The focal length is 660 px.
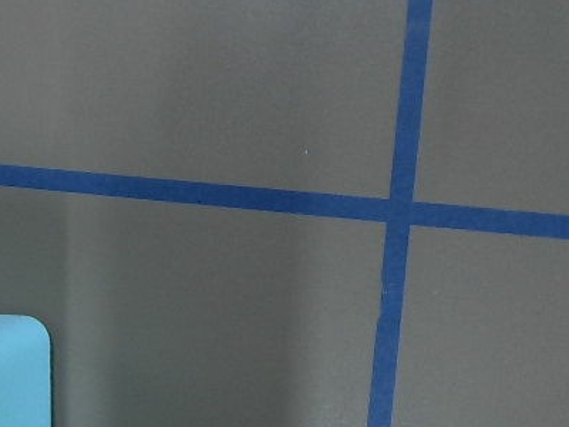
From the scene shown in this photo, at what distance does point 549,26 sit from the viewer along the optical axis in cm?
27.7

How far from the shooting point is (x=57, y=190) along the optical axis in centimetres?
29.5

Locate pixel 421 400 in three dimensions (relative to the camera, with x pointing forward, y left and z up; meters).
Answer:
(0.296, -0.059, -0.081)

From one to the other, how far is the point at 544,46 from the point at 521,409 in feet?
0.504

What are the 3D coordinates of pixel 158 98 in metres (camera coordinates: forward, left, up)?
(0.289, 0.056, 0.051)

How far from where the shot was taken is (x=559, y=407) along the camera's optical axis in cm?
29.3

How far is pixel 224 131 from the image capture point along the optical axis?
289mm

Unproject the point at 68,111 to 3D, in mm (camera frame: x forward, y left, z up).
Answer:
(291, 98, 46)

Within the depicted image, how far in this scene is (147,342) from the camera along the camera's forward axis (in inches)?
11.81

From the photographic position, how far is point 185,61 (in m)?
0.286

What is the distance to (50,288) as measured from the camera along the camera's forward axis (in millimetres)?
300

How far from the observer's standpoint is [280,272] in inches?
11.55

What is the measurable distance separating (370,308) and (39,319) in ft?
0.499

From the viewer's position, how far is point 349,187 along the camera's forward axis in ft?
0.946

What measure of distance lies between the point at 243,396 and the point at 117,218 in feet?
0.323

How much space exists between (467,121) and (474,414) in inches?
4.96

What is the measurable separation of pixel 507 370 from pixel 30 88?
24.4 cm

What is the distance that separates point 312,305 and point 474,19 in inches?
5.52
